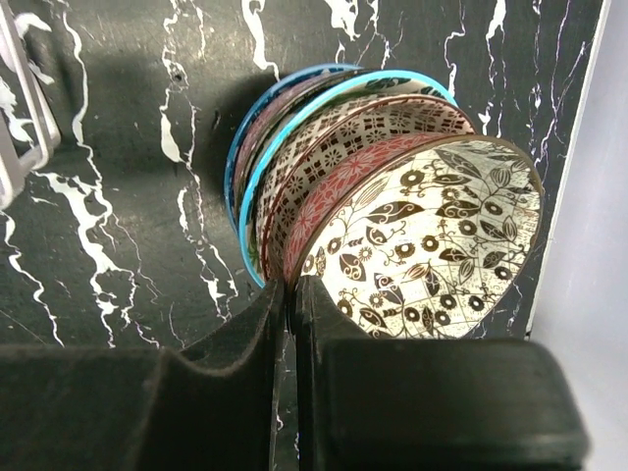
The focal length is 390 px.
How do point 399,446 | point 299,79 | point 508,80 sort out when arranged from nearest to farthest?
1. point 399,446
2. point 299,79
3. point 508,80

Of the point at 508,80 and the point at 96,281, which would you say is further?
the point at 508,80

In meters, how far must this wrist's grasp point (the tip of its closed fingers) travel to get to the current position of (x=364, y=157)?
0.054

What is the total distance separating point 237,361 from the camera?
0.065 metres

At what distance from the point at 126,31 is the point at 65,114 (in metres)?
0.051

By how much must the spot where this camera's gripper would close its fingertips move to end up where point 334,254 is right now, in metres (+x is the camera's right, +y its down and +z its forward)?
(0.017, -0.010, 0.028)

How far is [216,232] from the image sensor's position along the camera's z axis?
0.811 feet

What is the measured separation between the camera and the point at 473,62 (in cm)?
27.8

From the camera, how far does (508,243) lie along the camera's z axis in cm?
17.7

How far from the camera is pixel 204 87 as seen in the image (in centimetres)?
21.4

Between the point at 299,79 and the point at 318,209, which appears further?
the point at 299,79

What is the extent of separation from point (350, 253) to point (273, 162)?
0.193 feet

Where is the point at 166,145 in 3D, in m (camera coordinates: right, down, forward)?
(-0.084, -0.053, 0.216)

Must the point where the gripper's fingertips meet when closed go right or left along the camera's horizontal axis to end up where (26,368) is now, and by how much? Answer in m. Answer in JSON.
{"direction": "left", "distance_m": 0.016}

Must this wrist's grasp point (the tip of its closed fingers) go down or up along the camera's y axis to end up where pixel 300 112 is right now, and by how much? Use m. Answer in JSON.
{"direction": "up", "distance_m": 0.066}

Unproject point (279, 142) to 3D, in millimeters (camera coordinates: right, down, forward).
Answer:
(-14, -38, 151)

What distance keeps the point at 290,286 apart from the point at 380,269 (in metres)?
0.072

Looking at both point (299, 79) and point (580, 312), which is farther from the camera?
point (580, 312)

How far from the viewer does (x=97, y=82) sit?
0.193m

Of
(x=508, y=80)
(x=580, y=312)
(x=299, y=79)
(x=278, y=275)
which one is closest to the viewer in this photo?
(x=278, y=275)

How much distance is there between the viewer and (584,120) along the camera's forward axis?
348mm

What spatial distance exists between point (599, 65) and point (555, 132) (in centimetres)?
6.4

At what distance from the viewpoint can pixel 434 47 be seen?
0.261 m

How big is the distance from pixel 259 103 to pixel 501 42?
214mm

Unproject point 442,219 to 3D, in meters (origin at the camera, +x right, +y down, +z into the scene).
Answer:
(0.062, -0.010, 0.188)

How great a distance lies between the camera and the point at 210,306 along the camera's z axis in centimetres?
26.5

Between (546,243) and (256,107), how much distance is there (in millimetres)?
351
